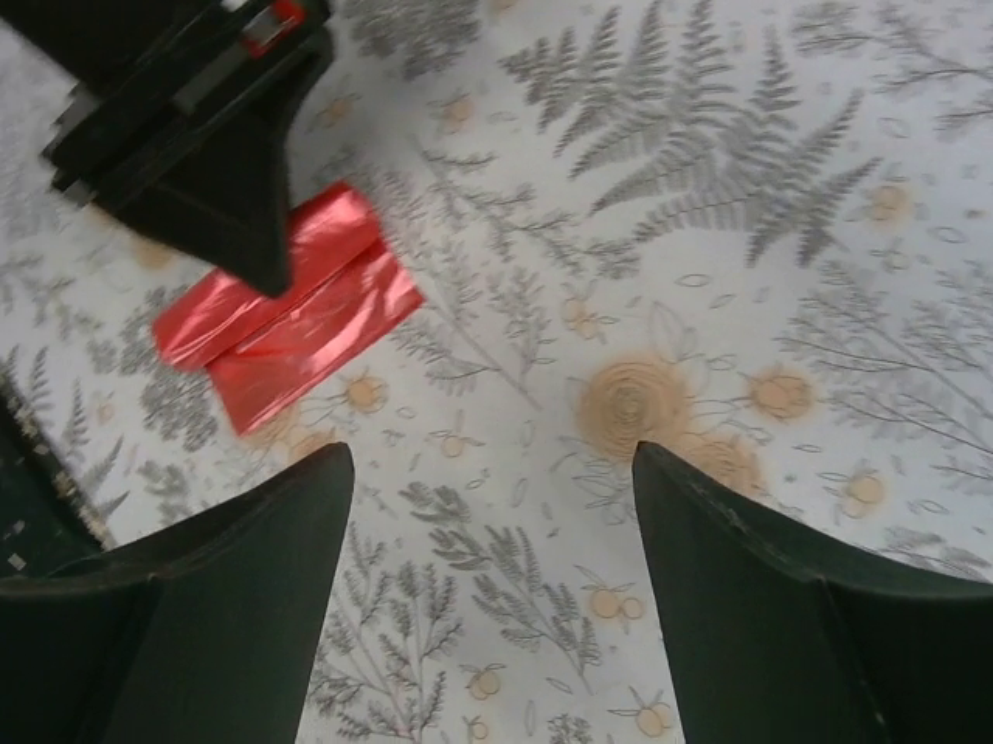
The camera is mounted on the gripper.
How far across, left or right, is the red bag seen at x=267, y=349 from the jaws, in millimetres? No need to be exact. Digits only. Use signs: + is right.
-106
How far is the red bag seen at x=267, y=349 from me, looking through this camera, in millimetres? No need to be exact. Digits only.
284
